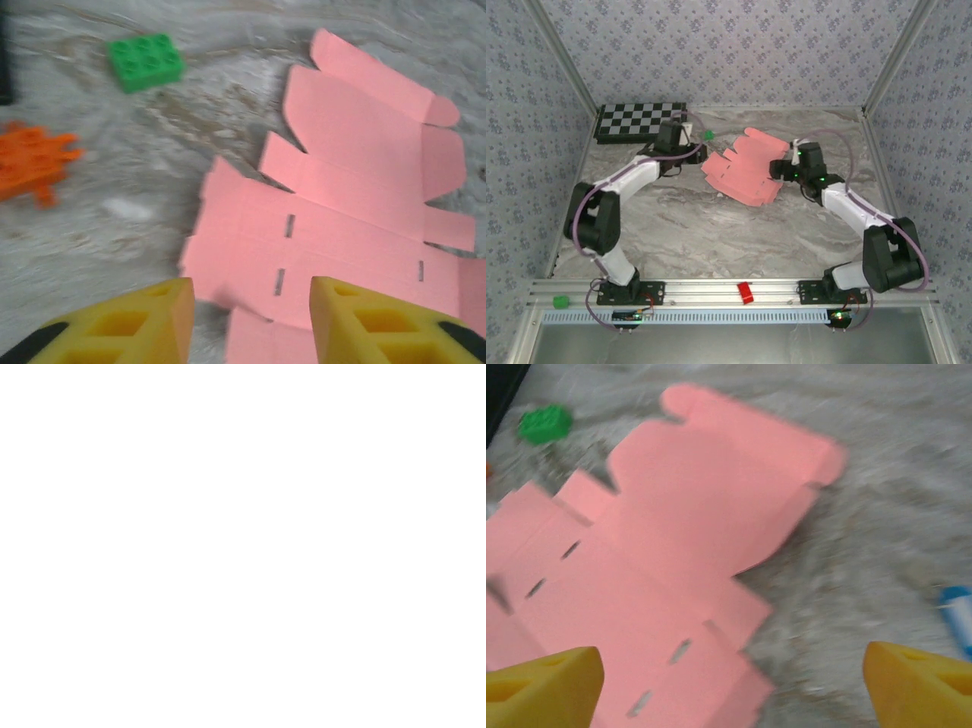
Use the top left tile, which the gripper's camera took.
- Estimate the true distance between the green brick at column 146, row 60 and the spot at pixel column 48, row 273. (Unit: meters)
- 0.156 m or so.
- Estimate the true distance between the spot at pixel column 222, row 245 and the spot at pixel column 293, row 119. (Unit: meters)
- 0.134 m or so.
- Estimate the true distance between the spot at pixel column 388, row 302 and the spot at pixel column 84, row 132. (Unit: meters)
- 0.210 m or so.
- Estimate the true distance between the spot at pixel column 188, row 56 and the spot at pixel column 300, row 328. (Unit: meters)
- 0.239 m or so.
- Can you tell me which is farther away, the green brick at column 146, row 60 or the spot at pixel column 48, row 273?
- Looks like the green brick at column 146, row 60.
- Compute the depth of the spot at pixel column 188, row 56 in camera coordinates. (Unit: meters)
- 0.255 m, roughly.
